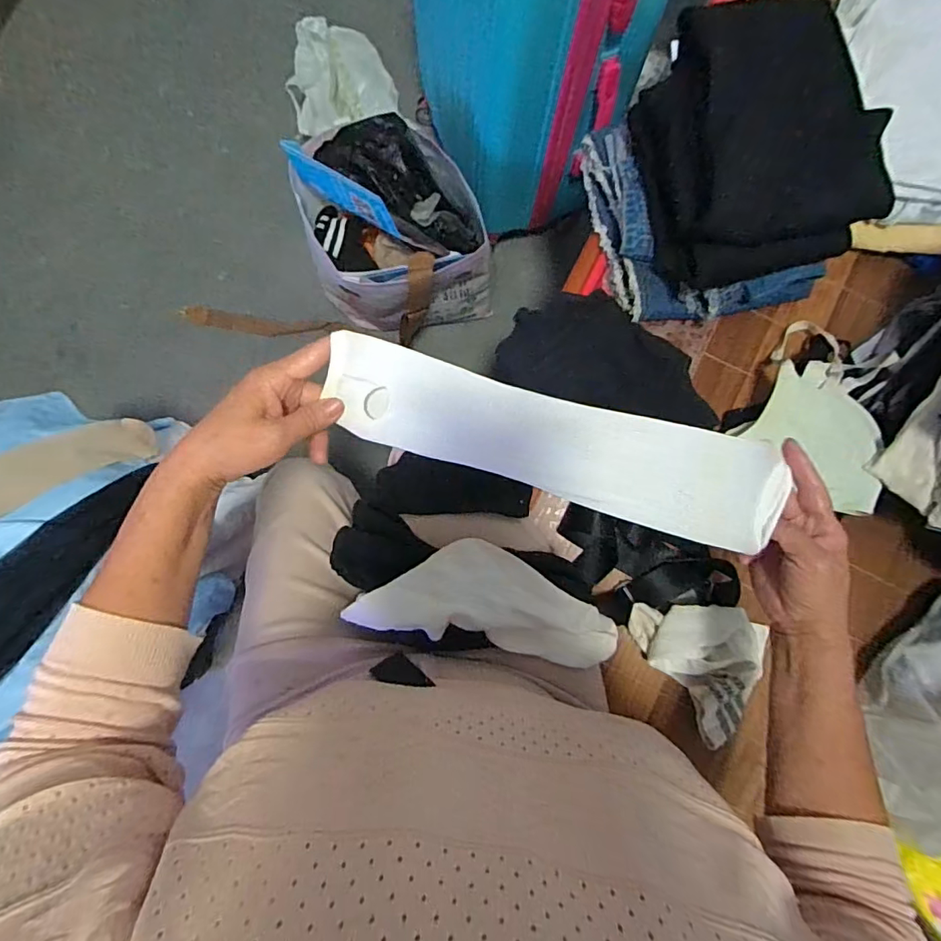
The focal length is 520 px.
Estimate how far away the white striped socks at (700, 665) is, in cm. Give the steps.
Endpoints: (710, 605), (710, 750)
True size: about 16.3 cm
Size in pixels = 750 - 605 = 145 px
Depth = focal length * true size / size in pixels = 520 * 16.3 / 145 = 58.5 cm
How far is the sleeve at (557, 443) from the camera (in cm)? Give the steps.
Endpoints: (323, 382), (782, 508)
True size: about 36.6 cm
Size in pixels = sqrt((782 - 323)^2 + (508 - 382)^2) = 476 px
Depth = focal length * true size / size in pixels = 520 * 36.6 / 476 = 40.0 cm
